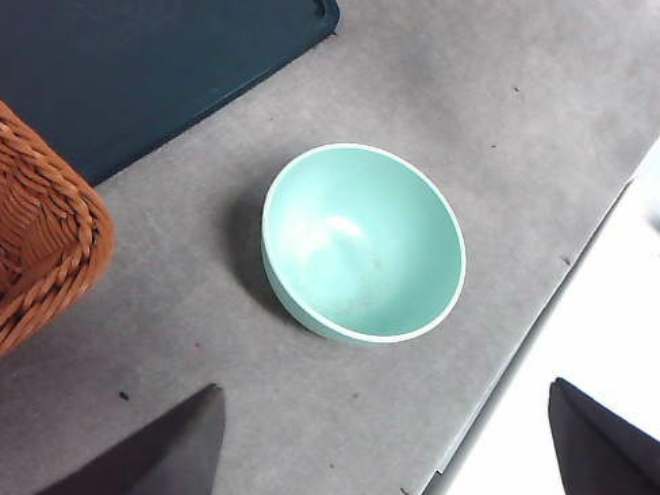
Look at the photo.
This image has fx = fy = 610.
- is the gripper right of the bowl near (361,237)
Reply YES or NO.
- YES
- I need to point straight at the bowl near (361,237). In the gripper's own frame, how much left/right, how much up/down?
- 1.8 cm left, 5.9 cm down
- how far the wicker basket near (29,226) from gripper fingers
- 23.8 cm
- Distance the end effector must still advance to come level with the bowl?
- 26.9 cm
